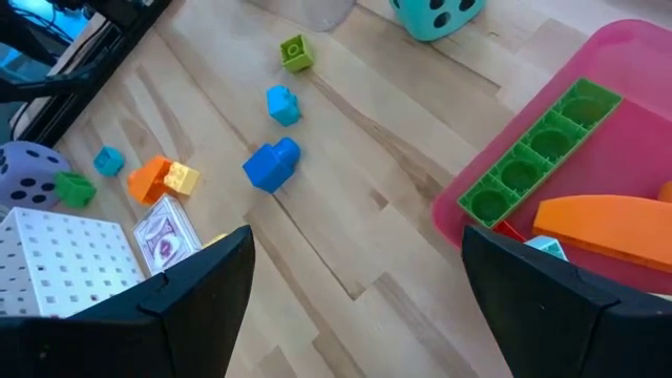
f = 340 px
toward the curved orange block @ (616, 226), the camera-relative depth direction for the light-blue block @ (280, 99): closer
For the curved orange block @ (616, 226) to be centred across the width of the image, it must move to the left.
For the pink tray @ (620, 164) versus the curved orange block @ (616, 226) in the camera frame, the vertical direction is up.
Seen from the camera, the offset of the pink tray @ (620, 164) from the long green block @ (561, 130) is 0.050 meters to the right, 0.024 meters down and 0.007 meters forward.
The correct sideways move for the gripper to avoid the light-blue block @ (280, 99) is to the right.
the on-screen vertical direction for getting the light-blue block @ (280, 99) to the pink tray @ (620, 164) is down
